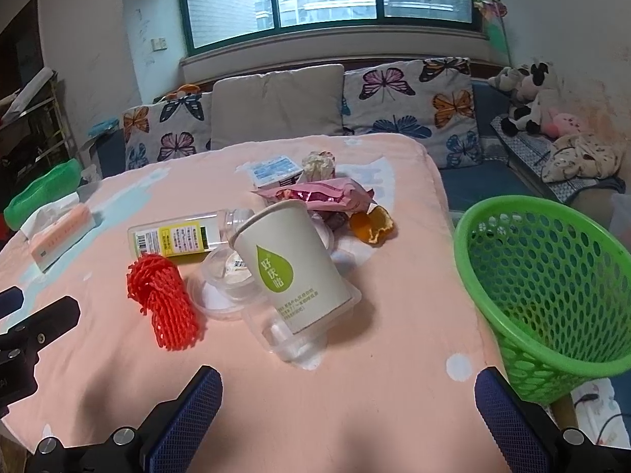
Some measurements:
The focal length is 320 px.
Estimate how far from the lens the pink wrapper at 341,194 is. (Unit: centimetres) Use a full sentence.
The pink wrapper at 341,194 appears at a camera distance of 30.7 cm.
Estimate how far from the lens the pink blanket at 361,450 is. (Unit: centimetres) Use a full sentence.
The pink blanket at 361,450 appears at a camera distance of 18.5 cm.
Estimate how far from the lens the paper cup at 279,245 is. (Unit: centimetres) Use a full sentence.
The paper cup at 279,245 appears at a camera distance of 20.7 cm.
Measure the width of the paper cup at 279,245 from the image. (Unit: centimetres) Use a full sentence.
In reality, the paper cup at 279,245 is 5.2 cm wide.
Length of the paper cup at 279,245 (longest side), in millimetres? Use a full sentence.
Tip to tip, the paper cup at 279,245 measures about 84 mm.
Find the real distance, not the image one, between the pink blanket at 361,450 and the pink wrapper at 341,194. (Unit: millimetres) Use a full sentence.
Between the pink blanket at 361,450 and the pink wrapper at 341,194, the distance is 232 mm.
